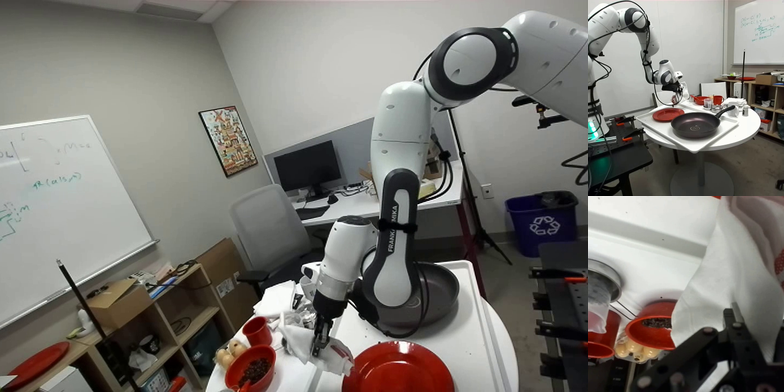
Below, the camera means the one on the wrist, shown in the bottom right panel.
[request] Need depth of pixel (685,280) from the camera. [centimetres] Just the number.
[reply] 36.1
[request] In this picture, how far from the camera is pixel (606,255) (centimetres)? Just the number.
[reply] 32.8
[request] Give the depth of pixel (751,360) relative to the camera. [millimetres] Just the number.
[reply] 87
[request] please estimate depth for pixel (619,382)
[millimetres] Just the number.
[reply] 1972
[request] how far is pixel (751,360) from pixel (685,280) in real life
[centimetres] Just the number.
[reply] 28.1
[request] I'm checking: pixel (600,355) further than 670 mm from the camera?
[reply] Nope.
